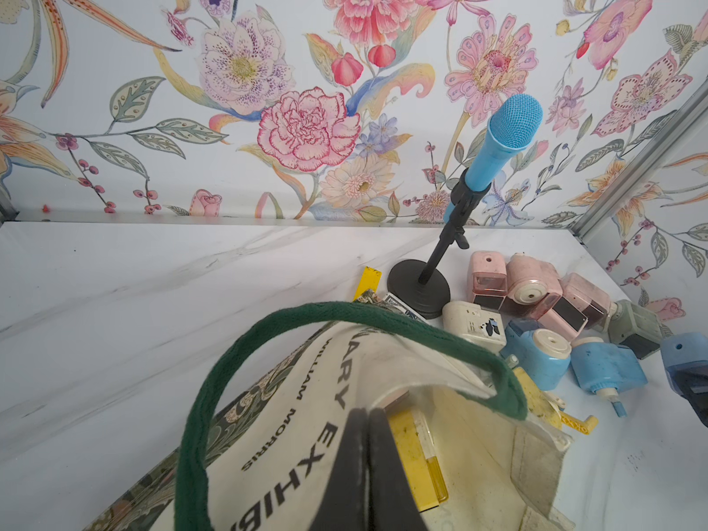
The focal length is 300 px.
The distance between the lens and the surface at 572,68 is 0.47 m.
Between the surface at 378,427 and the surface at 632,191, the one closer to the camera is the surface at 378,427.
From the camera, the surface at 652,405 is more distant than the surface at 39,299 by 0.08 m.
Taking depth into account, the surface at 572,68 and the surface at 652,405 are 0.53 m apart.
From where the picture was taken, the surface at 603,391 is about 0.41 m away.
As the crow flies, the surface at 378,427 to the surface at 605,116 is 0.74 m.
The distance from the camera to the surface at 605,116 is 0.55 m.
